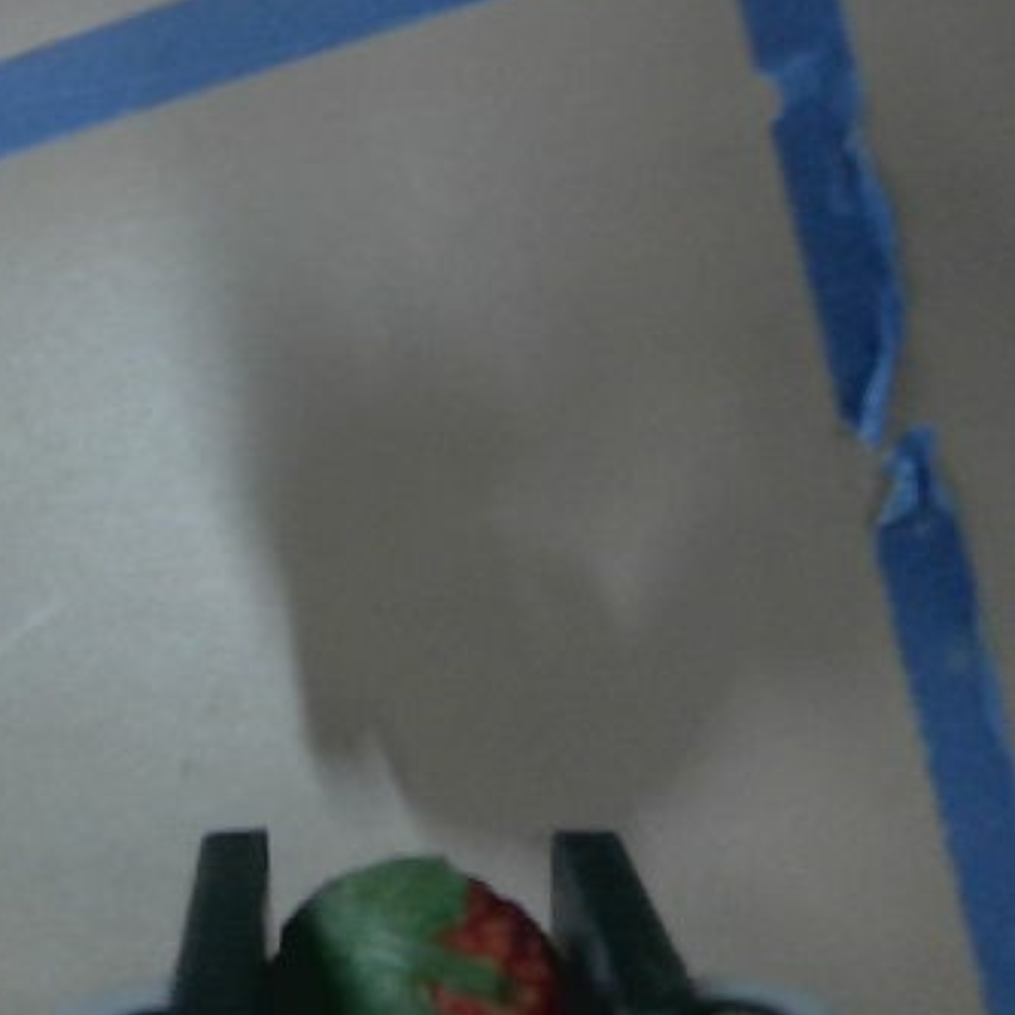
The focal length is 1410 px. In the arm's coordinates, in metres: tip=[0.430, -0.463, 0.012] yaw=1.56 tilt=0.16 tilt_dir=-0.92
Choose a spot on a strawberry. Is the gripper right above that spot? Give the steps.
Strawberry: at (414, 983)
Spot straight below the gripper: (416, 854)
Gap right in the picture ≈ 0.003 m
Gap up in the picture ≈ 0.015 m (measured parallel to the ground, though from here the point appears below the landing spot)
Picture right, in the arm's axes = (cos(yaw), sin(yaw)) = (cos(1.56), sin(1.56)) = (0.011, 1.000)
Picture up, in the arm's axes = (-sin(yaw), cos(yaw)) = (-1.000, 0.011)
Move = gap right × picture right + gap up × picture up = 0.003 × (0.011, 1.000) + 0.015 × (-1.000, 0.011) = (-0.015, 0.003) m
Goal = tip + move = (0.430, -0.463) + (-0.015, 0.003) = (0.415, -0.460) m
Length of the move = √((-0.015)² + 0.003²) = 0.015 m
Lined up (within 0.02 m)? 0.015 < 0.02, so yes
